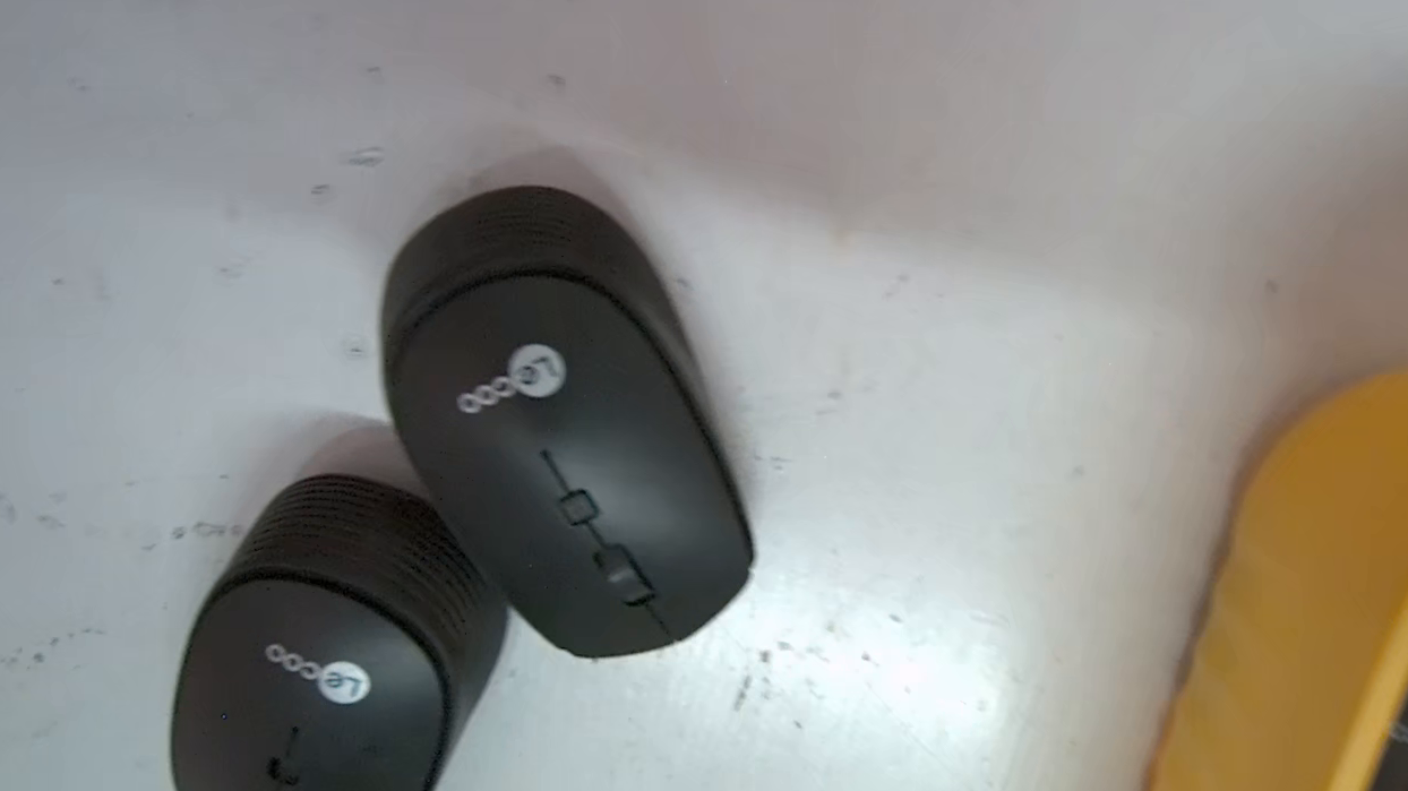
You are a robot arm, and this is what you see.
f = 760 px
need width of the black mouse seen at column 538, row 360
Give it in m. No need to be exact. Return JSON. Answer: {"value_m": 0.06}
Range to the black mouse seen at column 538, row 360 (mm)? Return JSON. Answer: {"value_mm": 142}
